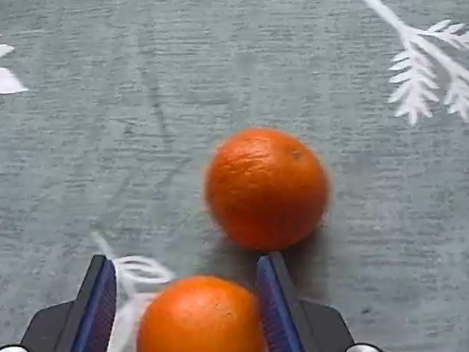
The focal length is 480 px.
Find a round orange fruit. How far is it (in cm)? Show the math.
Position in the image: (268, 188)
Opposite edges: (227, 140), (305, 237)
Size in the image = sqrt((305 - 227)^2 + (237 - 140)^2) = 124 px
Real size ≈ 3.8 cm
Distance = focal length * real size / size in the image = 480 * 3.8 / 124 = 14.7 cm
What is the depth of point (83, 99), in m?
0.222
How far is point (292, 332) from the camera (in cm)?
8.6
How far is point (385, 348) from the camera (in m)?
0.123
